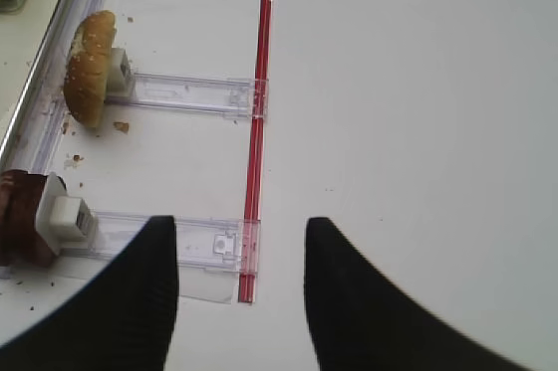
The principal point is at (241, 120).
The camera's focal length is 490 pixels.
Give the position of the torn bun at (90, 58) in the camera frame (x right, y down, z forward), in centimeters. -10.6, -4.3, 34.0
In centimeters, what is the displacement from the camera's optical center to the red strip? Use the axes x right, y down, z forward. 0.9, 5.1, 37.6
